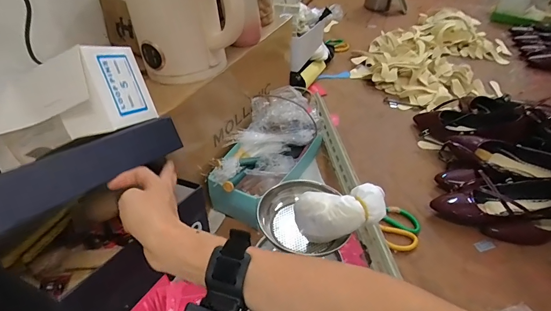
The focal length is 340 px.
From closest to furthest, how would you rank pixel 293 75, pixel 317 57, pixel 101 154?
pixel 101 154 < pixel 293 75 < pixel 317 57

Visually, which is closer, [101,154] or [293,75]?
[101,154]

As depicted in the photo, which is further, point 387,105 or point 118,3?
point 387,105

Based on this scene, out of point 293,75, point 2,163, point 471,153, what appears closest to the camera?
point 2,163

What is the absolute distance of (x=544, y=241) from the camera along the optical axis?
687 millimetres

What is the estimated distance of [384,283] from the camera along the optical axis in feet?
0.900

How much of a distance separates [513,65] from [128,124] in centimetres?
144.4

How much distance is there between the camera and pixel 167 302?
1.536 feet

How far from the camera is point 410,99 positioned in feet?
3.632

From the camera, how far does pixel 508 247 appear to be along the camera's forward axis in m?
0.695

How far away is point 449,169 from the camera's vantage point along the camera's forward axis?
33.66 inches

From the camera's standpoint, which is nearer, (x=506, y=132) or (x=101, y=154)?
(x=101, y=154)

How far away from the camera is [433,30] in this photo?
4.940 feet

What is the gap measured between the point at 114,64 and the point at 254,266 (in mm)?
328

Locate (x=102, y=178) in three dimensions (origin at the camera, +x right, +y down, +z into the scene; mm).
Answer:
(-207, 28, 411)

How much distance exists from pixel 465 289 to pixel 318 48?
0.850 metres

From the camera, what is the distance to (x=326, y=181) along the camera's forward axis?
2.728 feet

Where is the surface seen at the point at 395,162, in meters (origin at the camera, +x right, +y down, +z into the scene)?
(0.290, 0.016, 0.831)

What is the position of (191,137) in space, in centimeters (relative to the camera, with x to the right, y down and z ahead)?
(-20.5, -4.4, 84.3)

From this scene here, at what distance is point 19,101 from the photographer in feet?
1.433

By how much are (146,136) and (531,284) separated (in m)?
0.735

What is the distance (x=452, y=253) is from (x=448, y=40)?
105.5 cm
